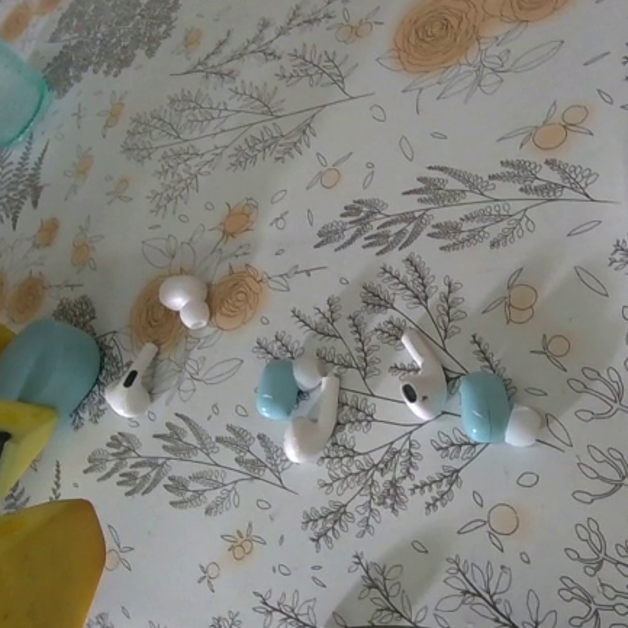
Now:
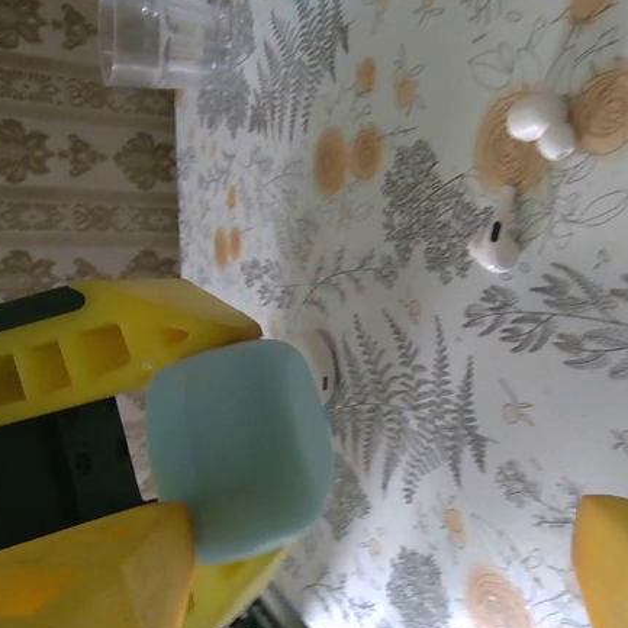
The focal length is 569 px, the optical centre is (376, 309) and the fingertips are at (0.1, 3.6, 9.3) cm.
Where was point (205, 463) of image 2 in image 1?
out of view
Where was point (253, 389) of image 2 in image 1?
out of view
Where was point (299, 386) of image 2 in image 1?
out of view
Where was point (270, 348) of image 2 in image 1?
out of view
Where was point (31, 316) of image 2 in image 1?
out of view
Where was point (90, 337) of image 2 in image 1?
out of view
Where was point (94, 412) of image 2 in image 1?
out of view
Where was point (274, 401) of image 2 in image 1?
out of view
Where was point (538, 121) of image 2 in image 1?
[183, 295]
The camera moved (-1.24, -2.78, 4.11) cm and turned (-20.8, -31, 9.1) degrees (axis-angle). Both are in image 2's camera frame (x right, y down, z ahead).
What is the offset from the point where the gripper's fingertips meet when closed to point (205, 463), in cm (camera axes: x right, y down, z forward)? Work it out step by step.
In image 1: out of view, so can't triangulate
Depth ≈ 9.8 cm
Right of the camera = (x - centre x) · depth / focal length = (205 - 376) · 9.8 / 569 = -2.9 cm
Down from the camera = (y - centre y) · depth / focal length = (463 - 309) · 9.8 / 569 = 2.7 cm
Offset = (right, down, depth) - fingertips = (-2.9, 2.7, 9.8) - (0.1, 3.6, 9.3) = (-3.0, -0.9, 0.5) cm
Between the fingers? maybe
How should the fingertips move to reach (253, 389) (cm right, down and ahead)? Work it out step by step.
In image 1: out of view, so can't triangulate
Depth ≈ 10.1 cm
Right of the camera = (x - centre x) · depth / focal length = (253 - 376) · 10.1 / 569 = -2.2 cm
Down from the camera = (y - centre y) · depth / focal length = (389 - 309) · 10.1 / 569 = 1.4 cm
Offset = (right, down, depth) - fingertips = (-2.2, 1.4, 10.1) - (0.1, 3.6, 9.3) = (-2.3, -2.2, 0.8) cm
Between the fingers? no
